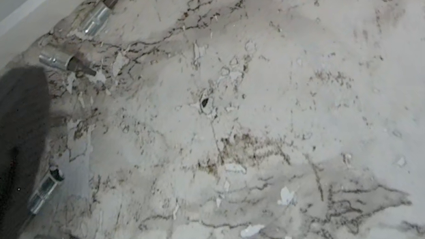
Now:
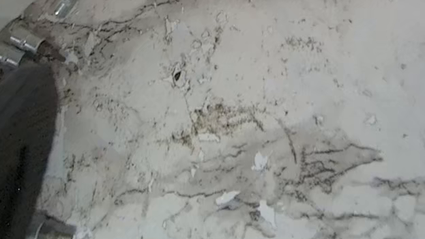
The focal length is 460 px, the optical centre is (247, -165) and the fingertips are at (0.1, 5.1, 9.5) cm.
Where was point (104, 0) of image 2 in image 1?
[133, 20]
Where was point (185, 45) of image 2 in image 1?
[214, 71]
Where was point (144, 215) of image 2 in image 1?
out of view
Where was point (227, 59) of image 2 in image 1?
[255, 88]
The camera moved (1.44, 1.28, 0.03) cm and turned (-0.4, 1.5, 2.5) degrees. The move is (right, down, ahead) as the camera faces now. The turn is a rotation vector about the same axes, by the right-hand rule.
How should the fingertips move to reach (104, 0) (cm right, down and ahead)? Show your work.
Match in image 1: (133, 20)
Lens distortion: small
Corrected for the turn = (133, 20) rotated by (0.4, -1.5, -2.5) degrees = (129, 23)
Parallax in x = 129 - 104 = 25 px
Pixels from centre = 129 - 247 = -118 px
Depth = (focal length * move right - pixels from centre * move ahead) / parallax = (460 * 1.44 - (-118) * 0.03) / 25 = (662.4 - (-3.54)) / 25 = 665.94 / 25 = 26.6 cm
Right of the camera ≈ -8.3 cm
Down from the camera ≈ 8.9 cm
Offset = (right, down, depth) - fingertips = (-8.3, 8.9, 26.6) - (0.1, 5.1, 9.5) = (-8.4, 3.8, 17.1) cm
If I closed now, would that point be between the fingertips? no
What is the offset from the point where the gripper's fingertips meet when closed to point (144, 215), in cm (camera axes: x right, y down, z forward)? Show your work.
Match in image 1: out of view, so can't triangulate
Depth ≈ 22.9 cm
Right of the camera ≈ -5.2 cm
Down from the camera ≈ 17.7 cm
Offset = (right, down, depth) - fingertips = (-5.2, 17.7, 22.9) - (0.1, 5.1, 9.5) = (-5.3, 12.6, 13.4) cm
If I closed now, would that point be between the fingertips? no
